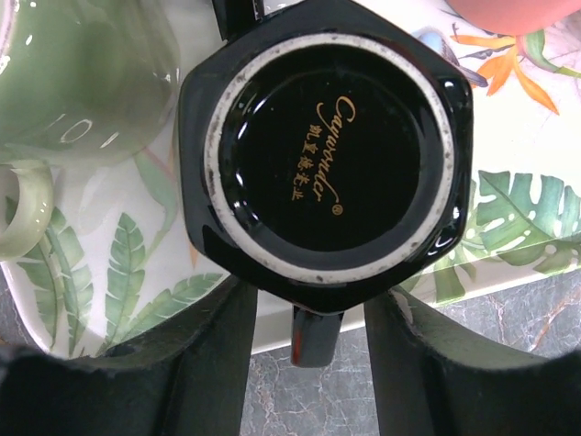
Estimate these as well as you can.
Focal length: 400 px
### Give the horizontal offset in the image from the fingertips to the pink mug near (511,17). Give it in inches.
Something like 3.4 in right.

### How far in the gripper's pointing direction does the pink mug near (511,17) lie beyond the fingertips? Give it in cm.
About 9.4 cm, forward only.

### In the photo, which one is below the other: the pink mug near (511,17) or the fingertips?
In the photo, the fingertips are below the pink mug near (511,17).

